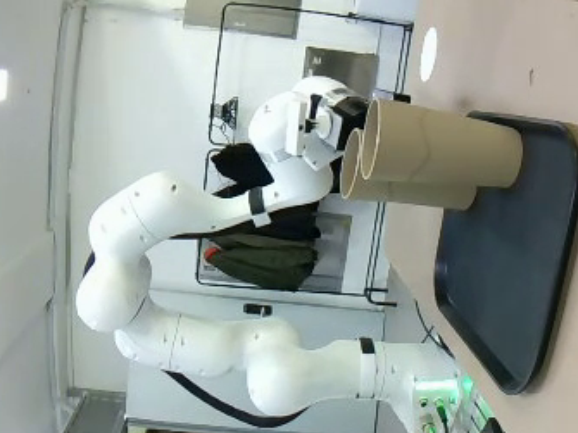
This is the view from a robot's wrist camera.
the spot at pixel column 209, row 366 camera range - 108.6 centimeters
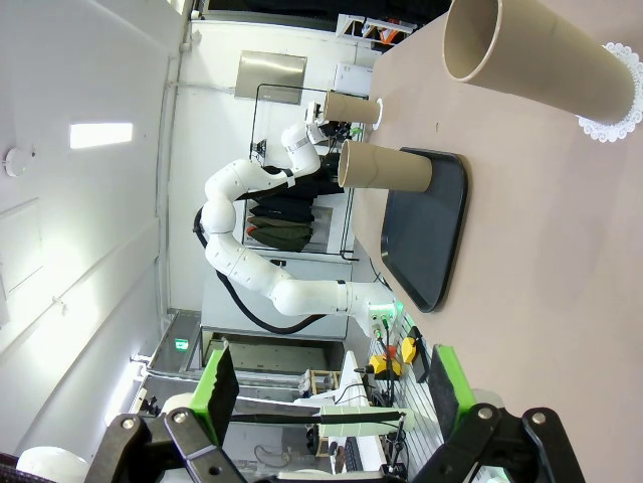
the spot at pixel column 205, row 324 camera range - 451.6 centimeters
